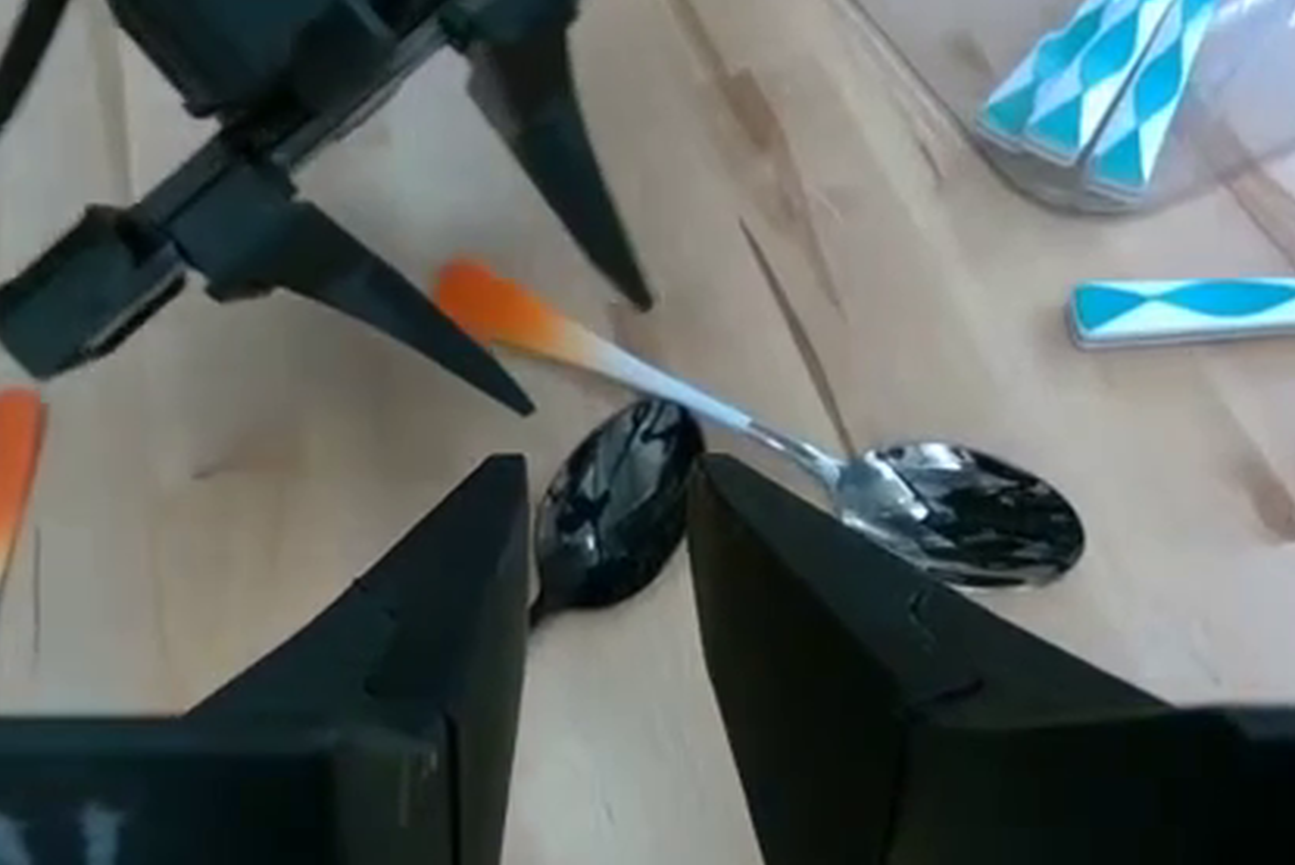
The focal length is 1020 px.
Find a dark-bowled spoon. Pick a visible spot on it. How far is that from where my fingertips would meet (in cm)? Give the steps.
Where the fingertips would meet: pixel (633, 504), depth ≈ 10.9 cm
Dark-bowled spoon: pixel (613, 507), depth ≈ 23.6 cm
Forward = object depth - fingertip depth = 23.6 - 10.9 = 12.7 cm
Right of the fingertips ≈ 0.8 cm
Down from the fingertips ≈ 2.2 cm
Total distance = √(forward² + right² + down²) = √(12.7² + 0.8² + 2.2²) = 12.9 cm
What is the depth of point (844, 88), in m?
0.301
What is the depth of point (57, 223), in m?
0.326
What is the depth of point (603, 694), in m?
0.231
